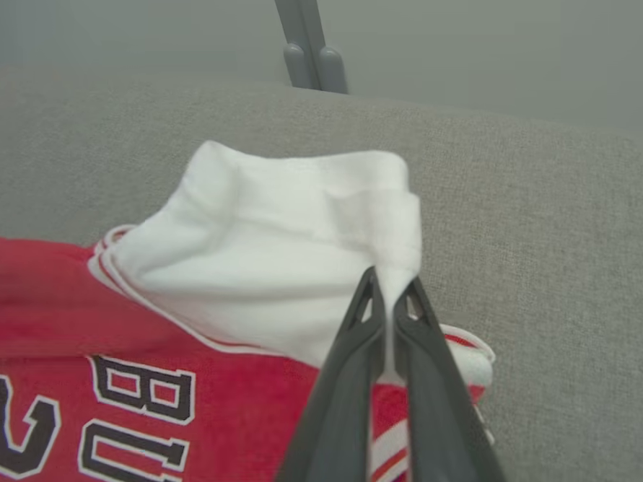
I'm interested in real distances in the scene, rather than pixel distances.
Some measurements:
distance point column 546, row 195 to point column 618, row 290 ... 8 cm
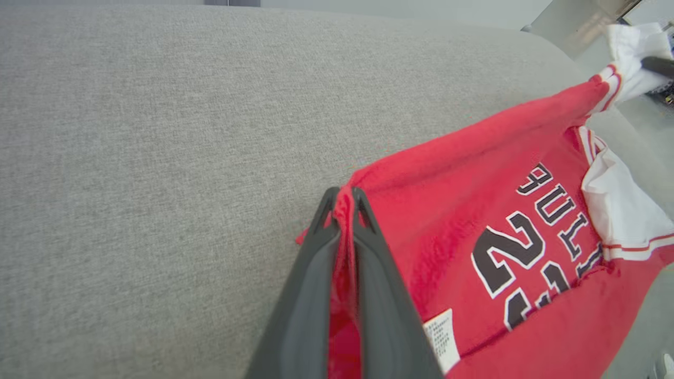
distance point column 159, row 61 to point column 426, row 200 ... 22 cm
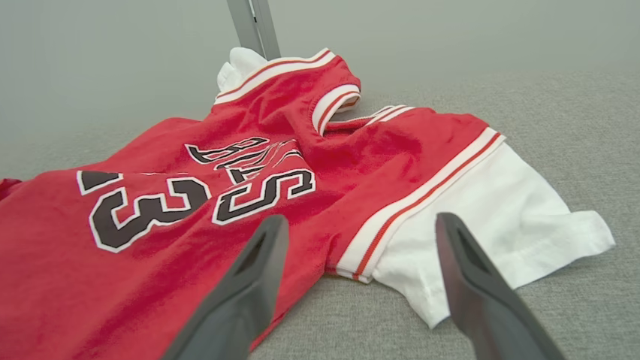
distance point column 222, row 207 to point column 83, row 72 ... 77 cm
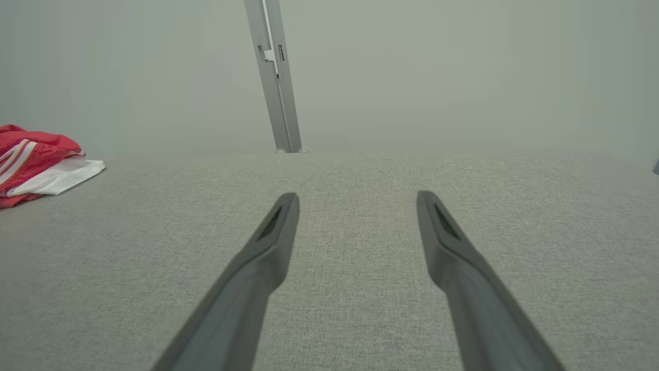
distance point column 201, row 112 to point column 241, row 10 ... 29 cm
